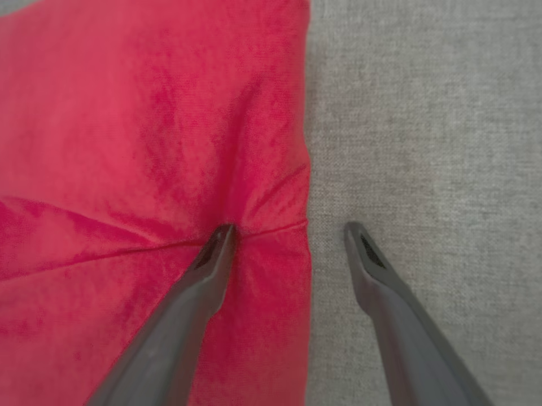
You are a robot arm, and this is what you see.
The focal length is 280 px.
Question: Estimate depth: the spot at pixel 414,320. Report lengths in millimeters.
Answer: ~63 mm

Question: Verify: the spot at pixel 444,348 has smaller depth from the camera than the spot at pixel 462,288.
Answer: yes

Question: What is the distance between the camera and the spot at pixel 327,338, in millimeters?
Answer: ~96 mm

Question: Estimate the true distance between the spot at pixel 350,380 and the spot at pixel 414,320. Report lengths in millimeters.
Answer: ~46 mm

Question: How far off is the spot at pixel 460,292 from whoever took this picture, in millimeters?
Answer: ~82 mm

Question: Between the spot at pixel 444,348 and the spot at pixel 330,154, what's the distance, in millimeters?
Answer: ~69 mm

